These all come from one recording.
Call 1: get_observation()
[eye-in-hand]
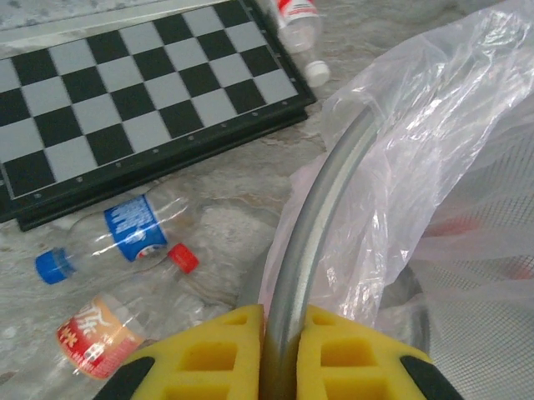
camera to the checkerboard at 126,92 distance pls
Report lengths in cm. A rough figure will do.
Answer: 36 centimeters
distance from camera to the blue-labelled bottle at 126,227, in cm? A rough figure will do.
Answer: 30 centimeters
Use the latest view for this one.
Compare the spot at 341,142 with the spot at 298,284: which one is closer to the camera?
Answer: the spot at 298,284
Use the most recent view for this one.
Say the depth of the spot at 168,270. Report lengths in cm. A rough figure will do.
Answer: 35 centimeters
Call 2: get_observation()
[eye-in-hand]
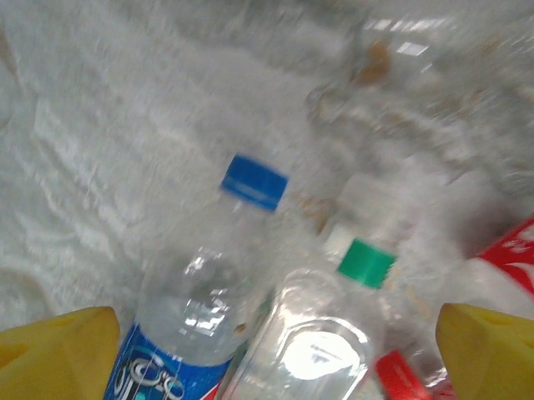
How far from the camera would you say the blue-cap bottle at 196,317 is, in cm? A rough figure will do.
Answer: 16 centimeters
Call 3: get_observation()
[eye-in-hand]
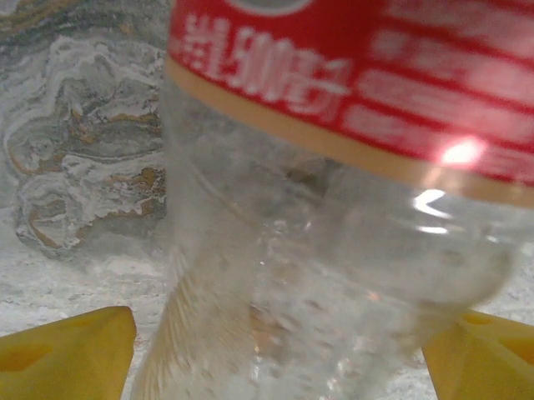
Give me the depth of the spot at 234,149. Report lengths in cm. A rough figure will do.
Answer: 9 centimeters
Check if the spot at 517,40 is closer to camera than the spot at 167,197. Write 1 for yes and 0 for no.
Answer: 1
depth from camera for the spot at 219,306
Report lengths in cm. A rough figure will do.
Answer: 11 centimeters
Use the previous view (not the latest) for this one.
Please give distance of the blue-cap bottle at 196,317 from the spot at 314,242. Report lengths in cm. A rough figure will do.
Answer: 8 centimeters
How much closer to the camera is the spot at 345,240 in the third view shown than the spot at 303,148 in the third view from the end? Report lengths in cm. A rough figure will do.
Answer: 32 centimeters
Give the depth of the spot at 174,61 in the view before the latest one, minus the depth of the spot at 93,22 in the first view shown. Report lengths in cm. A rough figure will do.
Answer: -26 centimeters
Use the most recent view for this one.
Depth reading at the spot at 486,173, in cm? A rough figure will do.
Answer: 9 centimeters
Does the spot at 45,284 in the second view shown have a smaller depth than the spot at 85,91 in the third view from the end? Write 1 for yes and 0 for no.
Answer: 1
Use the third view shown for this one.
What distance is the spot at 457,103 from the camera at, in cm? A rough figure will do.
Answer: 8 centimeters
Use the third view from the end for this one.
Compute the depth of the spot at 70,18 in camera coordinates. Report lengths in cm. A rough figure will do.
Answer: 44 centimeters
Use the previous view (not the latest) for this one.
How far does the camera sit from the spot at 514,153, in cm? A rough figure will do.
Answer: 19 centimeters
